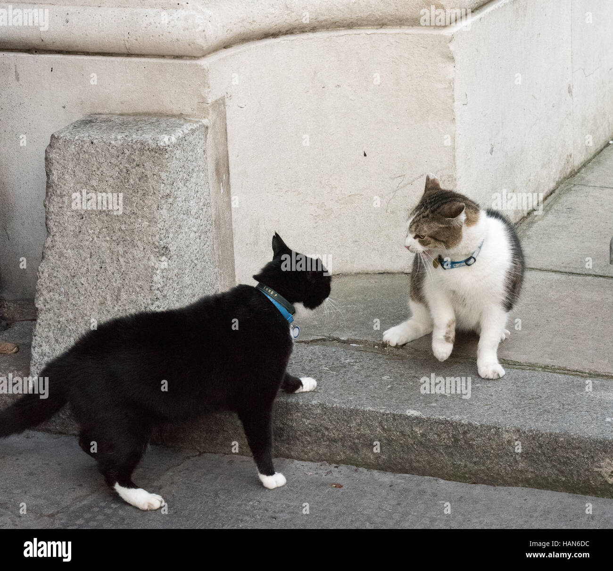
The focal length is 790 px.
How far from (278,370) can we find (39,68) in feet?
6.29

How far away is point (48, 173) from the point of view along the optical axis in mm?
3596

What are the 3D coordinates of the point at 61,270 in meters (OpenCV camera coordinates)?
(-1.12, -0.07, 3.63)

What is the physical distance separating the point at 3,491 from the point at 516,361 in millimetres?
2304

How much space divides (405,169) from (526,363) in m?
1.40

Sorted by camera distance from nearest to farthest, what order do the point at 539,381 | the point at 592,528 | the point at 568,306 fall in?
1. the point at 592,528
2. the point at 539,381
3. the point at 568,306

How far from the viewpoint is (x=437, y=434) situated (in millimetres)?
3240

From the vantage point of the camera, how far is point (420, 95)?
431 centimetres

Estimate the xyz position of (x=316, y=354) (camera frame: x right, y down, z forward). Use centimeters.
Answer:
(5, 33, 387)

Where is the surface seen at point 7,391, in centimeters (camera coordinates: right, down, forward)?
(-144, 51, 381)

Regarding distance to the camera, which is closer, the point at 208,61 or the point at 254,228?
the point at 208,61

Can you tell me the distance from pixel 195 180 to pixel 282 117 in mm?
806

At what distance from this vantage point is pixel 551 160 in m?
5.69

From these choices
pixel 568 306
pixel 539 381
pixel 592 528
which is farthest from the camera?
pixel 568 306

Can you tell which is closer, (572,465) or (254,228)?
(572,465)

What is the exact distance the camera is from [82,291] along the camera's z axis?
3.63 meters

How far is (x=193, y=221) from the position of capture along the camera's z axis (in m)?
3.71

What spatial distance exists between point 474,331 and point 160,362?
168 cm

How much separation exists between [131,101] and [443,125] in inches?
65.9

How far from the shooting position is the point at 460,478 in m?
3.26

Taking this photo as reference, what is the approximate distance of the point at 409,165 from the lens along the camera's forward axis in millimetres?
4461

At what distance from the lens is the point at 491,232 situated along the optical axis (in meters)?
3.53
